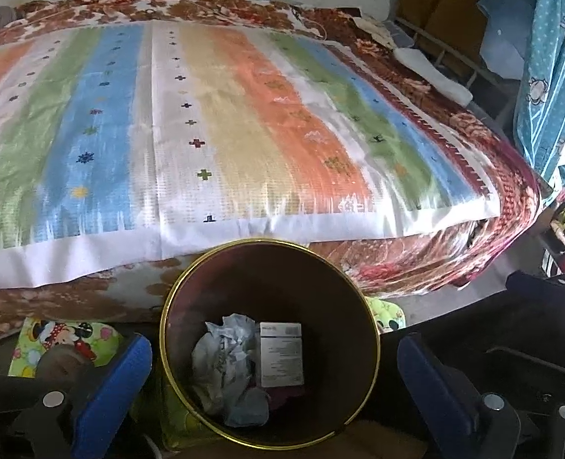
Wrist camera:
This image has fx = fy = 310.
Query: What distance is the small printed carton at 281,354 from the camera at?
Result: 0.434 m.
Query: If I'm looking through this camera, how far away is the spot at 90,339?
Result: 0.455 m.
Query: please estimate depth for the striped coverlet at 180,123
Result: 0.400 m.
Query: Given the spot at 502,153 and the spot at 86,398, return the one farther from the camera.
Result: The spot at 502,153.
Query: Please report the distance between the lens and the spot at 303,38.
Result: 0.965 m.
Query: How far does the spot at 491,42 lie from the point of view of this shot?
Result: 0.810 m.
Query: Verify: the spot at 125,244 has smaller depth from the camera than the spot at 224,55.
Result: Yep.
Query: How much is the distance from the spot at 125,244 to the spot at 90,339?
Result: 0.305 m.
